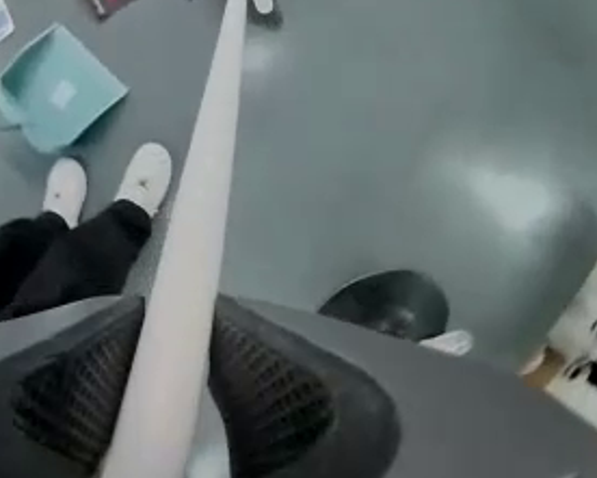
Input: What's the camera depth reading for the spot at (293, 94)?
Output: From the viewpoint of this photo, the spot at (293, 94) is 73.6 cm away.
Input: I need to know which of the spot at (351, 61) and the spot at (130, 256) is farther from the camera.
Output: Depth comparison of the spot at (351, 61) and the spot at (130, 256): the farther is the spot at (351, 61).
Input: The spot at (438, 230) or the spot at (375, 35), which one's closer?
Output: For the spot at (375, 35) versus the spot at (438, 230), closer to the camera is the spot at (375, 35).
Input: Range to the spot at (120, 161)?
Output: The distance from the camera to the spot at (120, 161) is 69.8 cm.
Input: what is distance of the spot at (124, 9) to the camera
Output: The distance from the camera to the spot at (124, 9) is 55.0 cm.
